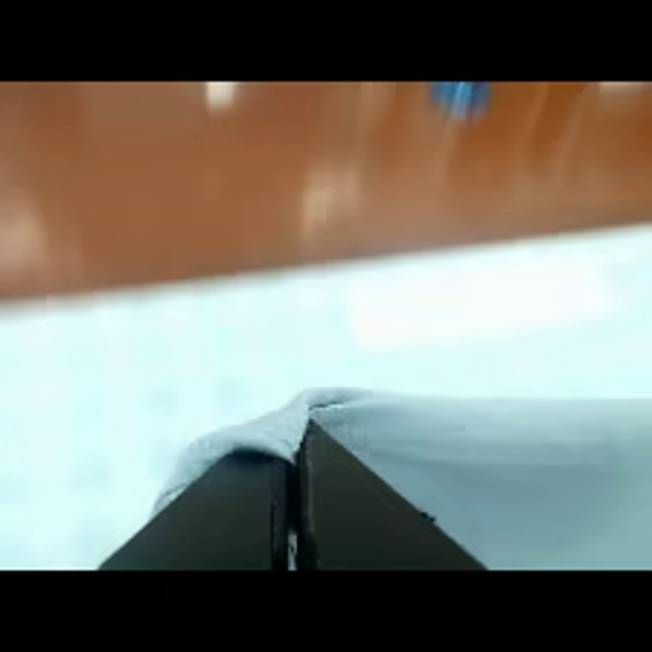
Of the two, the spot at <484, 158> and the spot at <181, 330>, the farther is the spot at <484, 158>.
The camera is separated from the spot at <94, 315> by 78.9 cm.
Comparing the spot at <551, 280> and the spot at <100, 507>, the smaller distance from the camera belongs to the spot at <100, 507>.
